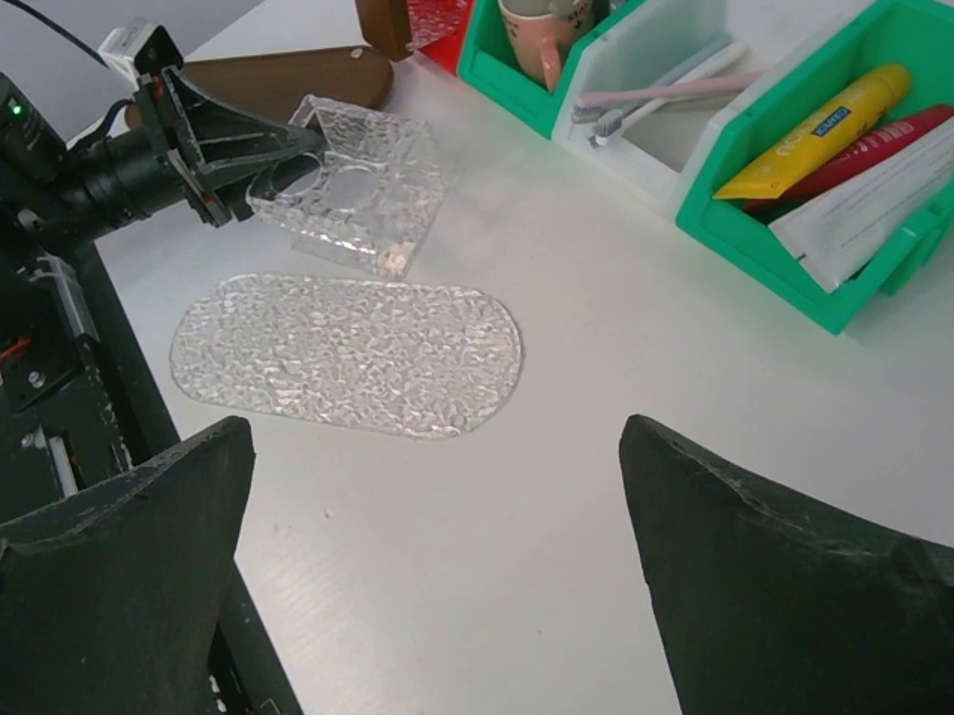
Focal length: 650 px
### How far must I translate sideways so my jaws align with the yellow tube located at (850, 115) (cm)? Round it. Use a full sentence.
To line the gripper up with the yellow tube located at (850, 115), it needs to move 25 cm right.

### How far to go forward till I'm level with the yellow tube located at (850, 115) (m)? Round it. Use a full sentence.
The along-axis distance from the fingertips to the yellow tube located at (850, 115) works out to 0.27 m.

